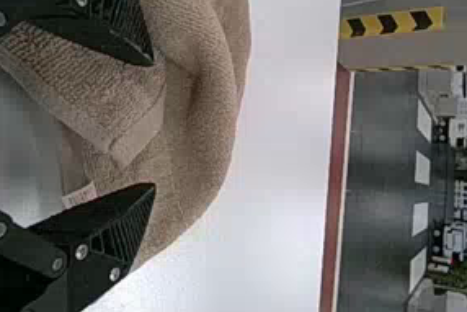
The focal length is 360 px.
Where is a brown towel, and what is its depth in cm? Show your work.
Location: (149, 118)
Edges: (33, 97), (240, 97)
Span in the image = 240 - 33 = 207 px
Actual span ≈ 11.0 cm
Distance = focal length * actual span / span in the image = 360 * 11.0 / 207 = 19.1 cm
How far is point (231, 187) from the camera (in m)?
0.31
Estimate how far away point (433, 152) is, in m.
8.07
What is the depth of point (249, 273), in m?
0.34
